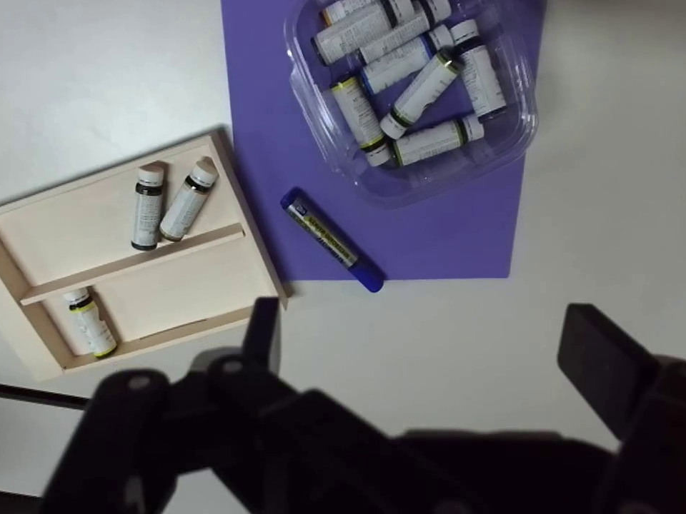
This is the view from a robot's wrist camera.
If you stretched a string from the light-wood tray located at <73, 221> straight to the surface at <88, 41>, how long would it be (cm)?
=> The distance is about 16.5 centimeters.
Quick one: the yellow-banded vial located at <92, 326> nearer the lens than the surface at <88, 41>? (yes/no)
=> No
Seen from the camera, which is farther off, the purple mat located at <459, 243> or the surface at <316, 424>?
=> The purple mat located at <459, 243> is further.
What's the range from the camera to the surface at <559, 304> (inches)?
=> 21.2 inches from the camera.
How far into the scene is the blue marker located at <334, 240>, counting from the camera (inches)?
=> Somewhere near 19.1 inches.
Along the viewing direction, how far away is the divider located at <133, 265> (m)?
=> I'd say 0.491 meters.
